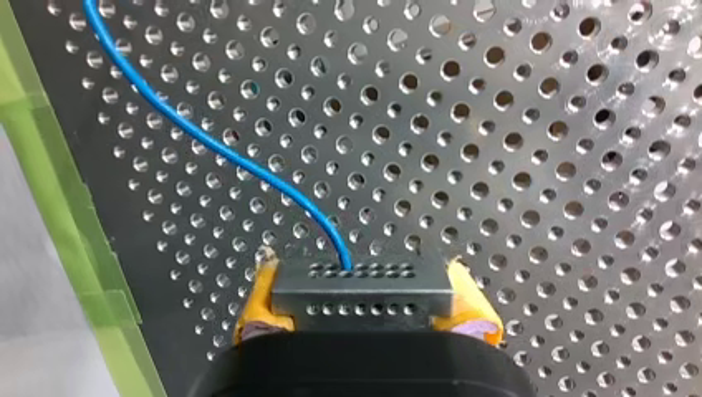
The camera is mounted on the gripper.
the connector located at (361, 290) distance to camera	10.9 cm
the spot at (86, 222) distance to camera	31.1 cm
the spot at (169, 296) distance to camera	31.9 cm
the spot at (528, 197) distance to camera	24.7 cm
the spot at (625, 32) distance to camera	21.3 cm
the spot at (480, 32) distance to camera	22.5 cm
